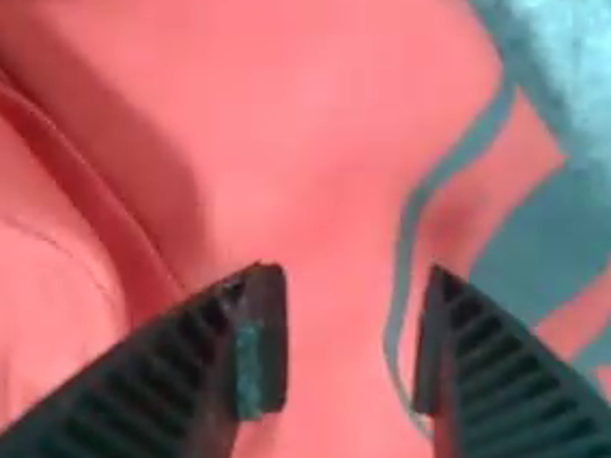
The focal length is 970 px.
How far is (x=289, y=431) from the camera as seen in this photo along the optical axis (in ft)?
0.619

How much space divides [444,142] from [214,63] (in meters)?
0.037

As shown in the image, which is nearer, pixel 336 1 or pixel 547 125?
pixel 336 1

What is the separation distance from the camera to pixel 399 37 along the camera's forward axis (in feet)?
0.448

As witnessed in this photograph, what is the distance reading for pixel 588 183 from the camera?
162 mm

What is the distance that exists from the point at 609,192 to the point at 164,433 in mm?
94

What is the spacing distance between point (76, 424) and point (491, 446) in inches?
1.63

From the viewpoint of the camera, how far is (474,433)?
10.0 centimetres

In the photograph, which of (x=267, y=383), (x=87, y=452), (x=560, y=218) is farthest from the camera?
(x=560, y=218)

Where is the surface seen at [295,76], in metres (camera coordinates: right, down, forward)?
(-0.001, -0.022, 0.140)

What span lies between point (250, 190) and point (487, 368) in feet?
0.180

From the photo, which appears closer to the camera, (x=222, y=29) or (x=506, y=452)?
(x=506, y=452)

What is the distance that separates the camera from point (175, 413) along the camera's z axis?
0.341 feet

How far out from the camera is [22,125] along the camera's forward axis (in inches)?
5.57

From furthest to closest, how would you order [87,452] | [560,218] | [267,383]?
1. [560,218]
2. [267,383]
3. [87,452]

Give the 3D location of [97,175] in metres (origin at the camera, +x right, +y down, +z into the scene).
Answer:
(-0.031, -0.008, 0.146)

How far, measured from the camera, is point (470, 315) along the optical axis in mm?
124

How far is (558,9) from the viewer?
5.72 inches

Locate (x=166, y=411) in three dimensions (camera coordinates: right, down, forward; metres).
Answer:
(-0.014, 0.019, 0.104)

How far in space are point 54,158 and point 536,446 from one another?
0.081 metres

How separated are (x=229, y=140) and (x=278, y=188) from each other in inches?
0.45

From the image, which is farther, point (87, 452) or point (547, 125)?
point (547, 125)

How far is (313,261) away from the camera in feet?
0.535
